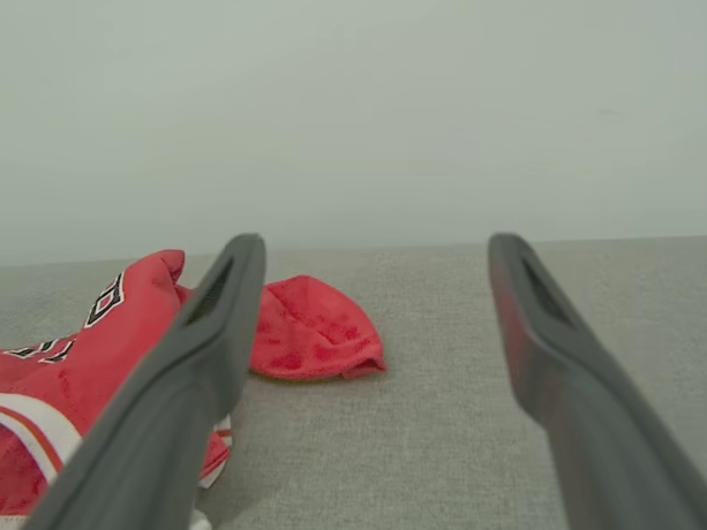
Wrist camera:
[request] I need to know which is nearer the camera, the spot at (434,19) or the spot at (111,361).
[reply] the spot at (111,361)
[request] So how far away from us is the spot at (142,199) in this picture? Roughly is fine.
[reply] about 29 inches
[request] From the camera's point of view, which is nearer: the spot at (331,28) or the spot at (52,403)?
[reply] the spot at (52,403)
[request] How far is the spot at (181,80) from me, looking through this camera? Roughly is fine.
[reply] about 25 inches
[request] What depth does the camera see the spot at (403,0) at? Roughly is fine.
[reply] about 22 inches
[request] How far do you reckon the spot at (331,28) is from the spot at (111,361)? Roughly is fine.
[reply] about 18 inches
